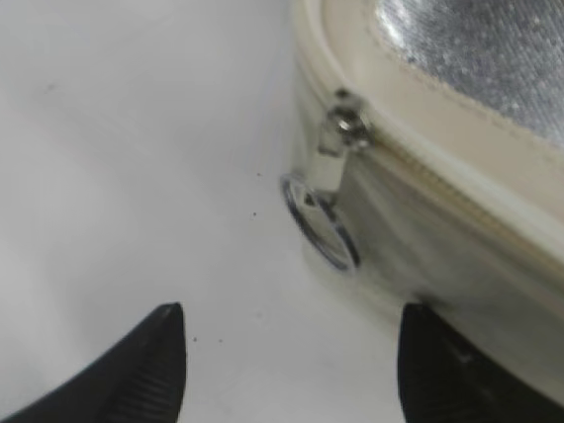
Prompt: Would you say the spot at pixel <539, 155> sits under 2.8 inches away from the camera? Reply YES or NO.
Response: NO

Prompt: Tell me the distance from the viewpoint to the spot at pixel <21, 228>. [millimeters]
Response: Its depth is about 251 millimeters.

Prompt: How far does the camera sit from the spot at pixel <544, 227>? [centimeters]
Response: About 8.3 centimeters from the camera.

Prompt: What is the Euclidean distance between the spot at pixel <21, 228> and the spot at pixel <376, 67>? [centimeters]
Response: They're about 21.8 centimeters apart.

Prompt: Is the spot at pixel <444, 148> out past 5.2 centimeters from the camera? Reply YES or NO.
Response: YES

